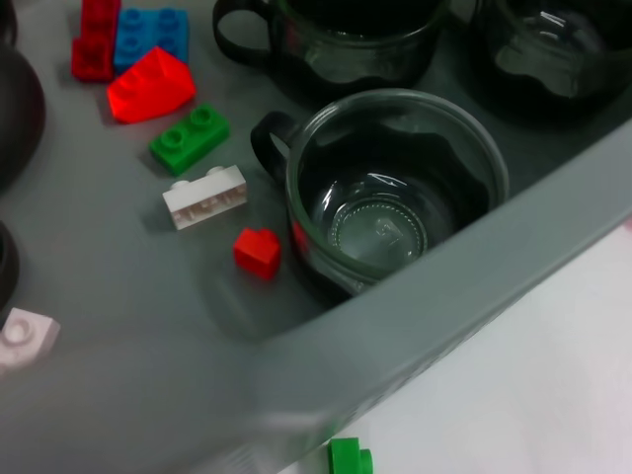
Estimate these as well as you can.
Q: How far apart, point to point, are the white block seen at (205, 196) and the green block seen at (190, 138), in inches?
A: 1.2 in
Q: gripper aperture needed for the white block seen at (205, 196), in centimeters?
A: 1.7 cm
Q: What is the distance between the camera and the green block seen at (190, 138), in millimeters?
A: 254 mm
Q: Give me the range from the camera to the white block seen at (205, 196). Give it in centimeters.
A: 23.8 cm
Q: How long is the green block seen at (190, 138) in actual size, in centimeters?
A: 3.2 cm
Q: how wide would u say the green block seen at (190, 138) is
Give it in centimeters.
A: 1.7 cm
